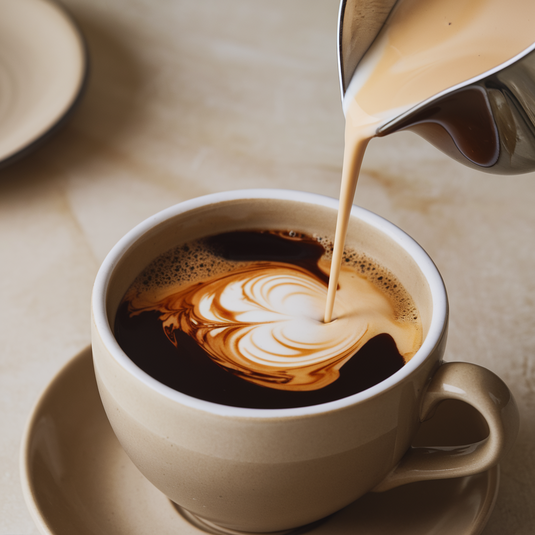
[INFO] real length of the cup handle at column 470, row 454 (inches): 1.7
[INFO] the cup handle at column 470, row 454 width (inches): 1.0
